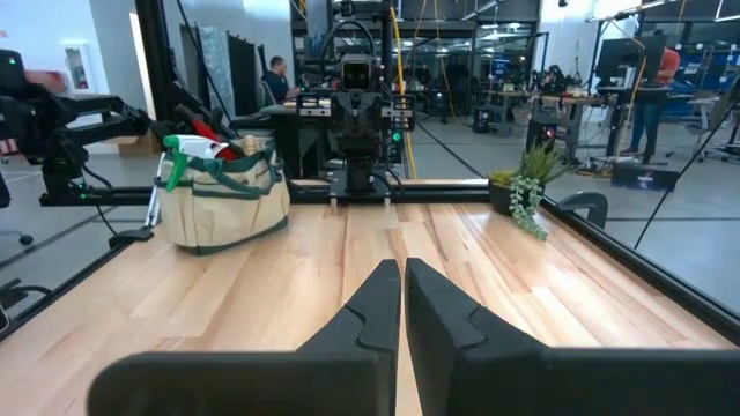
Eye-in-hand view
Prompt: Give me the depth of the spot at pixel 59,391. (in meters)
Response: 0.310 m.

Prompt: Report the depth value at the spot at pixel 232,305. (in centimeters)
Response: 42.6 cm.

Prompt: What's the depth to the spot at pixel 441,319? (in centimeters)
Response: 7.0 cm.

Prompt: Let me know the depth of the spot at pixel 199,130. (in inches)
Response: 20.6 in.

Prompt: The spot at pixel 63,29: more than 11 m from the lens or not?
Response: No.

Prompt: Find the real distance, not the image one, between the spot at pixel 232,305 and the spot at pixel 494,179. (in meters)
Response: 0.507 m.

